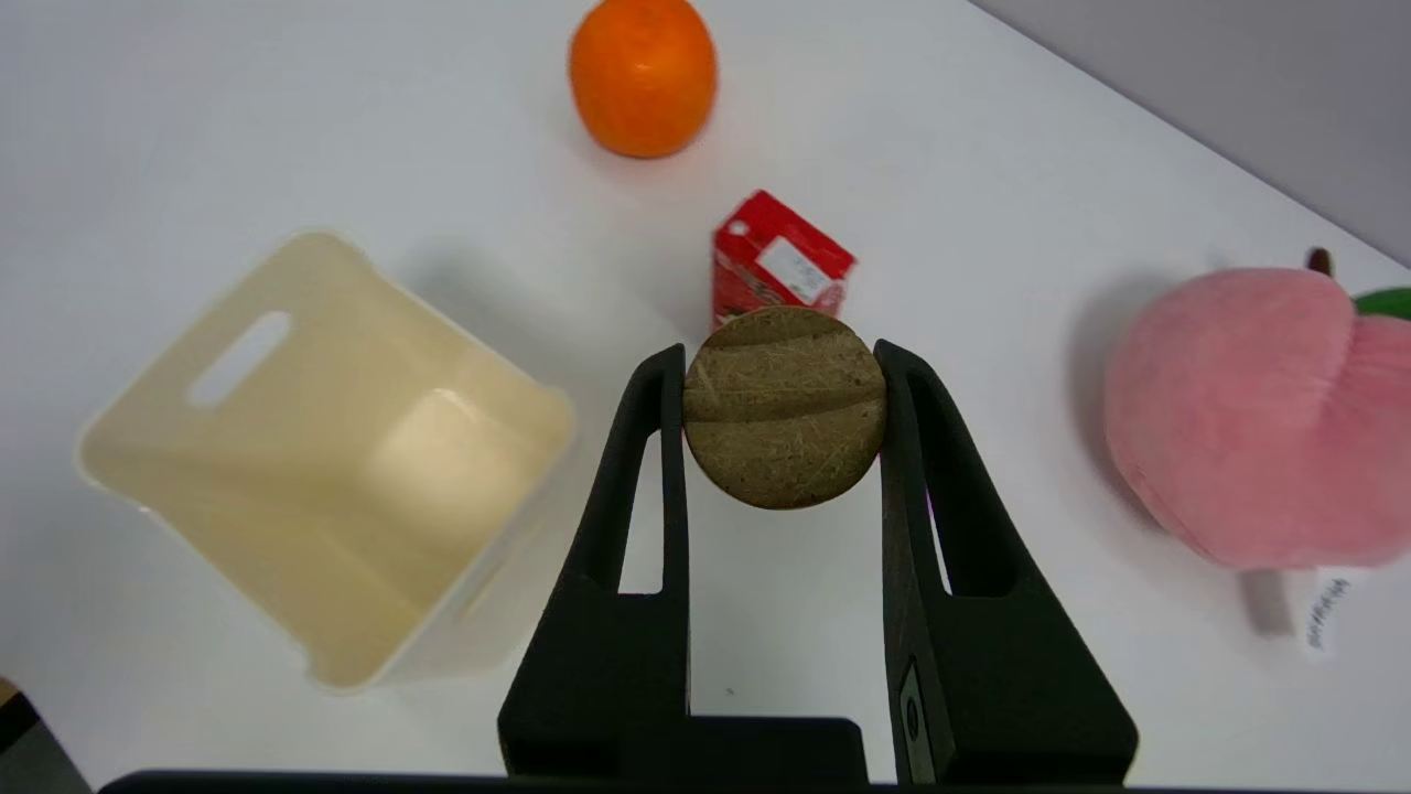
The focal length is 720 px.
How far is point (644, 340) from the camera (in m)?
0.350
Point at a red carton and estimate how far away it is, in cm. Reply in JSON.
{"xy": [781, 263], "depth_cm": 26.0}
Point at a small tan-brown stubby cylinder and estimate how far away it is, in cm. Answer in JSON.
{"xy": [786, 387], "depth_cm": 9.8}
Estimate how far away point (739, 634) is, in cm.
30.1
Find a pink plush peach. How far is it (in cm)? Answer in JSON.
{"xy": [1257, 409], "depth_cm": 25.4}
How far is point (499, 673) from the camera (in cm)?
29.7
